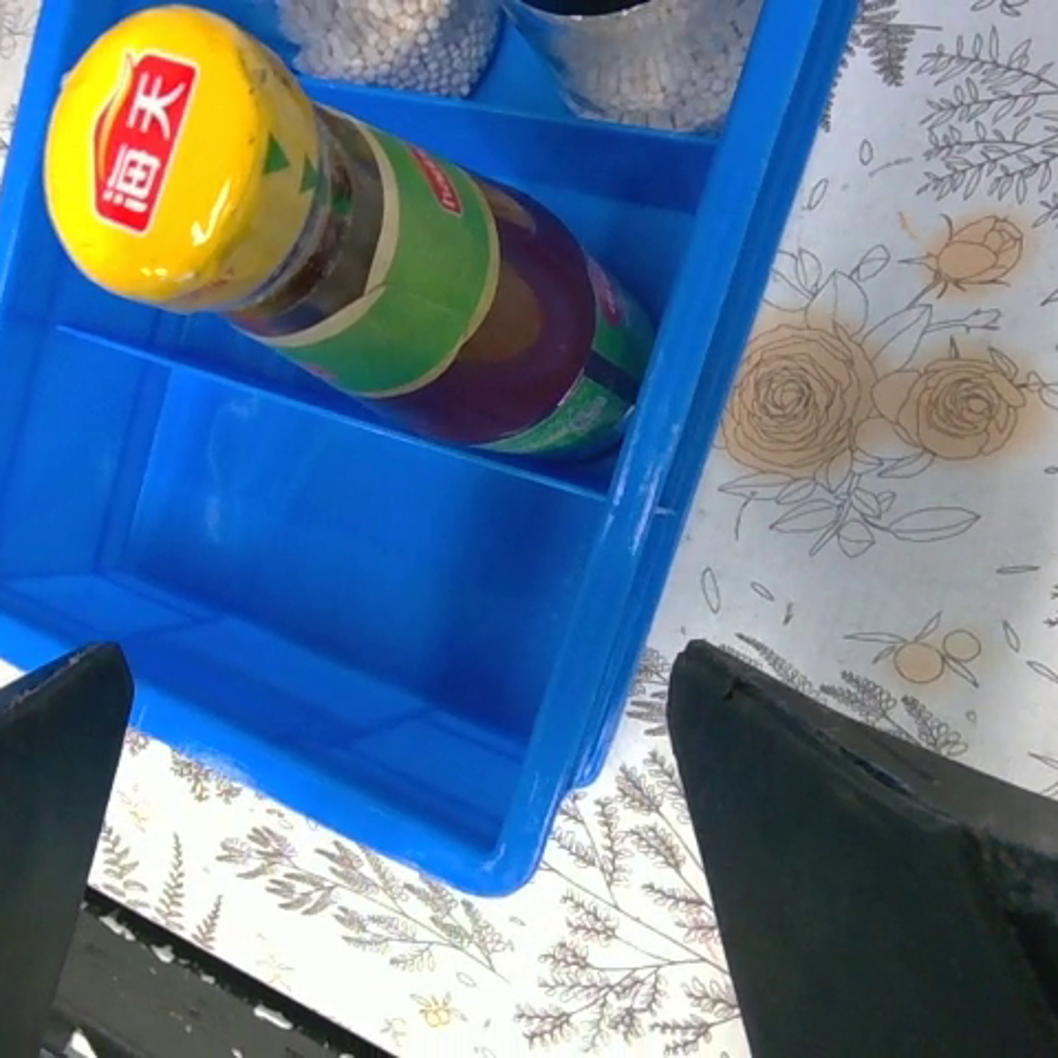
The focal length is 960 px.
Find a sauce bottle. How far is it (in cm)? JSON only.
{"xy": [250, 210], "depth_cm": 10.4}
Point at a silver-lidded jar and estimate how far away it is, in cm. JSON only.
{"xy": [646, 56], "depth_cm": 20.4}
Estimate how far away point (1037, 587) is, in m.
0.237
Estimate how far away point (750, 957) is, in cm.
11.5
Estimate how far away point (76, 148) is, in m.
0.111
